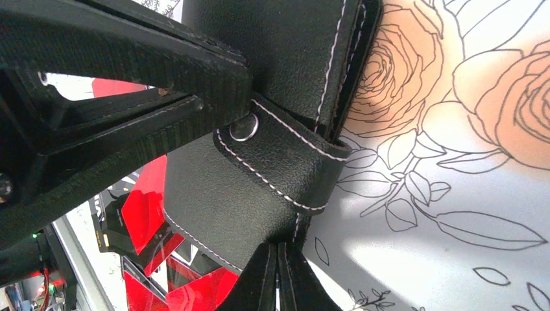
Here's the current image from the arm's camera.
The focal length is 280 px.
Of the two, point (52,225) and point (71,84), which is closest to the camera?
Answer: That would be point (71,84).
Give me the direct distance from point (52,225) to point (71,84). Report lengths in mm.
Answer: That's roughly 227 millimetres.
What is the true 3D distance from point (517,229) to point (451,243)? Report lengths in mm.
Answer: approx 14 millimetres
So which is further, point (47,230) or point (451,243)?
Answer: Farther: point (47,230)
